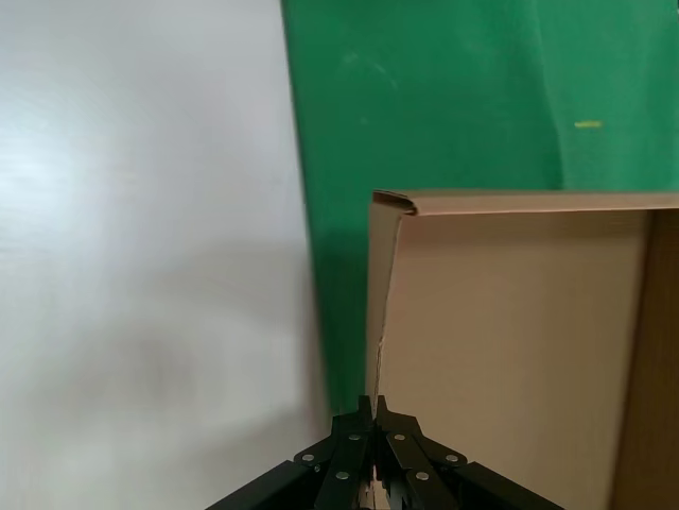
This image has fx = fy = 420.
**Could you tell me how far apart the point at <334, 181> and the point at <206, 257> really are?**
3.7 in

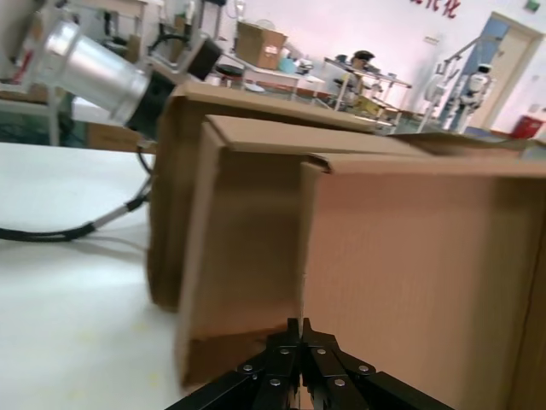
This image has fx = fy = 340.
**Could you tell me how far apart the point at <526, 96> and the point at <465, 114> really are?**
91.1 in

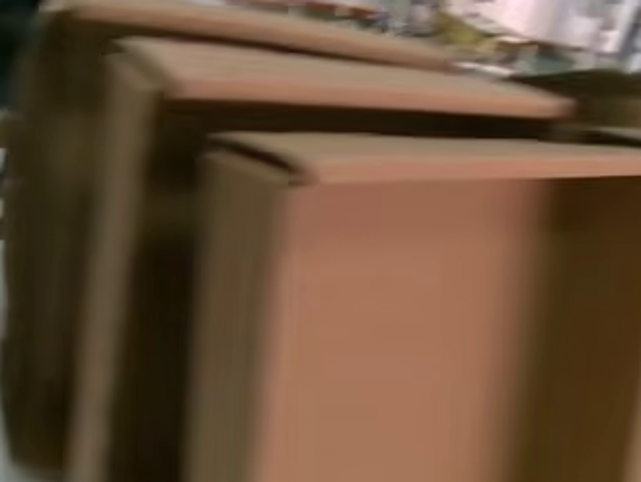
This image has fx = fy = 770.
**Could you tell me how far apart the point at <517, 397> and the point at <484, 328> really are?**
1.8 in

